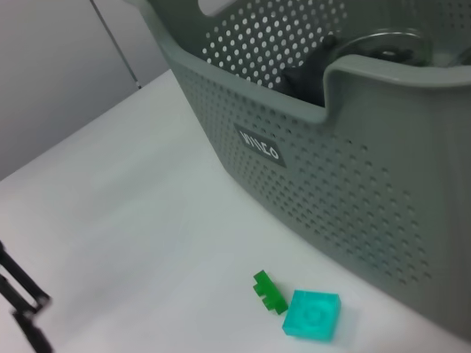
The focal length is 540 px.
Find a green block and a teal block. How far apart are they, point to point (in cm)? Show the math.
Green block: pixel (272, 299), depth ≈ 38.3 cm
Teal block: pixel (311, 317), depth ≈ 36.2 cm
Gap across the image ≈ 2.5 cm
Depth gap = 38.3 - 36.2 = 2.1 cm
Total distance = sqrt(gap across the image^2 + depth gap^2) = sqrt(2.5^2 + 2.1^2) = 3.3 cm
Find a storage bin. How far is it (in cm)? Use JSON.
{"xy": [377, 175], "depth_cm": 26.3}
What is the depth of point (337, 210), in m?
0.325
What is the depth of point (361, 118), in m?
0.240
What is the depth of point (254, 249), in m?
0.442
